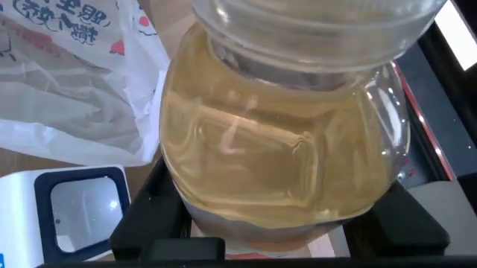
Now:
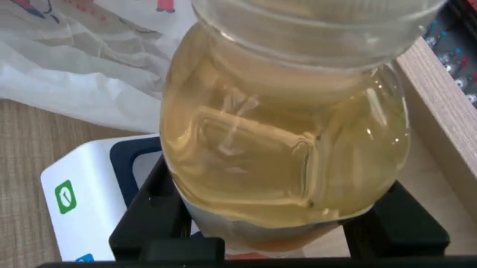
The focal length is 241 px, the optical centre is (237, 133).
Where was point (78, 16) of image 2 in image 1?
[34, 54]
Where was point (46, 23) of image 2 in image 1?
[3, 60]
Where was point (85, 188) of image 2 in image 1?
[9, 205]
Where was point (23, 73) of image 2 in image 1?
out of view
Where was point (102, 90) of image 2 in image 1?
[38, 136]
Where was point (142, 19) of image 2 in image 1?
[94, 59]
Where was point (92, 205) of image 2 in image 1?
[12, 218]
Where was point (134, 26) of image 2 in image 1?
[86, 63]
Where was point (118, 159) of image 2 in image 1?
[40, 186]
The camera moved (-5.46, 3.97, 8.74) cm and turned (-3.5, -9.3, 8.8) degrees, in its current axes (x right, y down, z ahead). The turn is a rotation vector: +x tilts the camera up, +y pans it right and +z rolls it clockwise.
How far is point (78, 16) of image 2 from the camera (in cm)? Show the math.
Same point in image 1: (34, 54)
Lens distortion: small
Without the rotation = (34, 54) rotated by (3.5, 9.3, -8.8) degrees = (81, 74)
Parallax in y = 74 − 16 = 58 px
Pixels from centre = 74 − 133 = -59 px
Depth = (focal length × move down − pixels from centre × move ahead) / parallax = (241 × 3.97 − (-59) × 8.74) / 58 = (956.77 − (-515.66)) / 58 = 1472.43 / 58 = 25.4 cm
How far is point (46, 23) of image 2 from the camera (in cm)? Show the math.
Same point in image 1: (3, 60)
Lens distortion: small
Without the rotation = (3, 60) rotated by (3.5, 9.3, -8.8) degrees = (58, 84)
Parallax in y = 84 − 23 = 61 px
Pixels from centre = 84 − 133 = -49 px
Depth = (focal length × move down − pixels from centre × move ahead) / parallax = (241 × 3.97 − (-49) × 8.74) / 61 = (956.77 − (-428.26)) / 61 = 1385.03 / 61 = 22.7 cm
